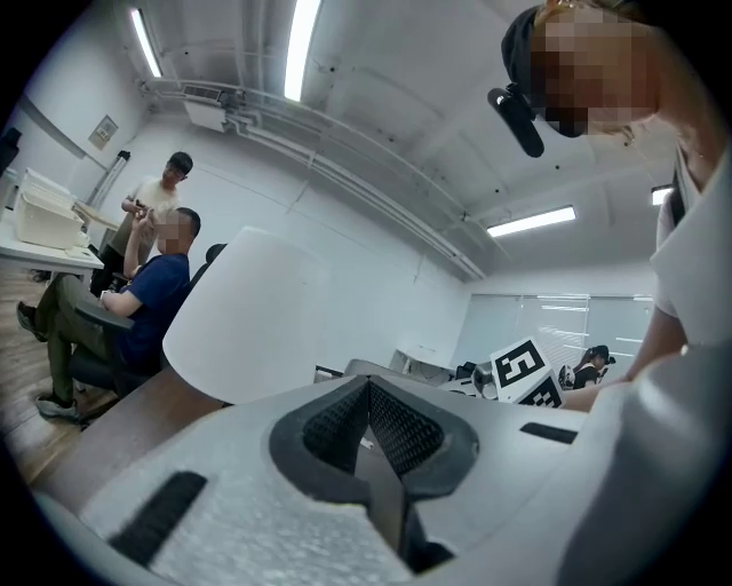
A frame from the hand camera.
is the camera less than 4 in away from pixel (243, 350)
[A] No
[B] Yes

[A]

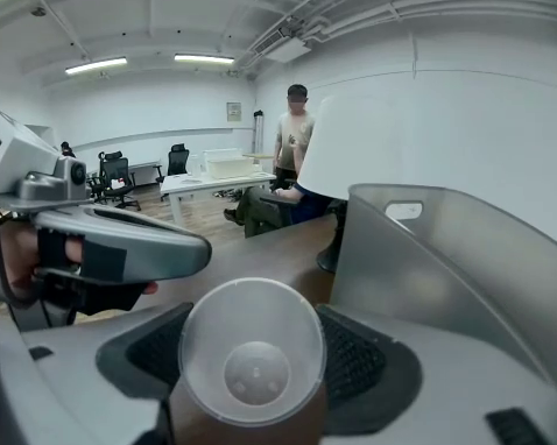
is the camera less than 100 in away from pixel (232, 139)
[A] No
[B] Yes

[A]

